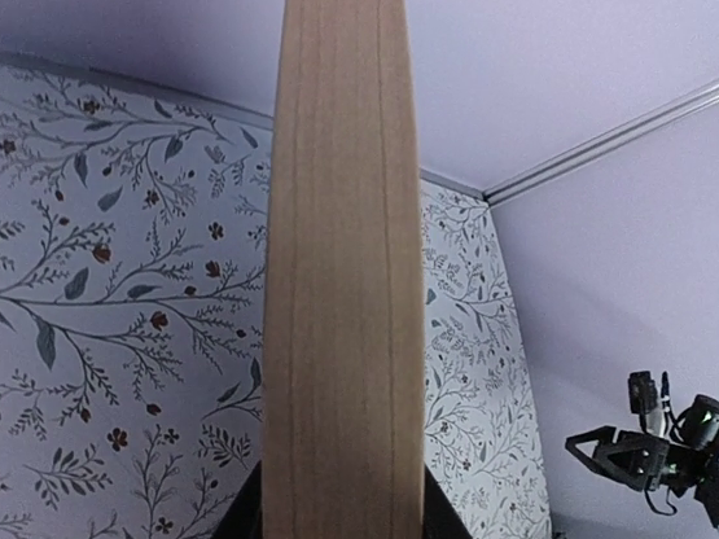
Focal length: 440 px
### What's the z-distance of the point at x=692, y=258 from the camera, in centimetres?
Approximately 62.9cm.

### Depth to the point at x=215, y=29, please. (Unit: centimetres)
About 35.7cm from the camera.

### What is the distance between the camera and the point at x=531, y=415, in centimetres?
That's 74.7cm.

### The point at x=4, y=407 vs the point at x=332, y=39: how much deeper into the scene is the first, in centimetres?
It's 15.1cm deeper.

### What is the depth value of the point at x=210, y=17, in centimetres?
It's 34.2cm away.

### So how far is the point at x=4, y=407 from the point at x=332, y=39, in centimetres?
Roughly 32.1cm.

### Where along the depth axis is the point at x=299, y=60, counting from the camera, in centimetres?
The depth is 7.8cm.

